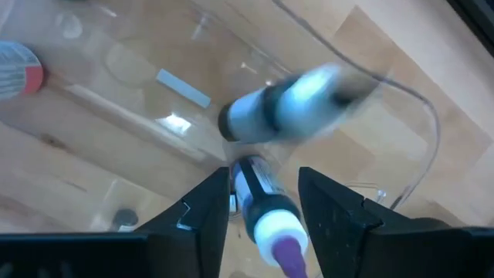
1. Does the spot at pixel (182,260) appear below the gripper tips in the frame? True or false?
true
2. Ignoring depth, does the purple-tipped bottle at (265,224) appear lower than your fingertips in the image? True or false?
true
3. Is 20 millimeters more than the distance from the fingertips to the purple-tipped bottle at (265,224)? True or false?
false
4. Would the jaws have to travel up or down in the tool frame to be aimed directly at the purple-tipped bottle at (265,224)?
down
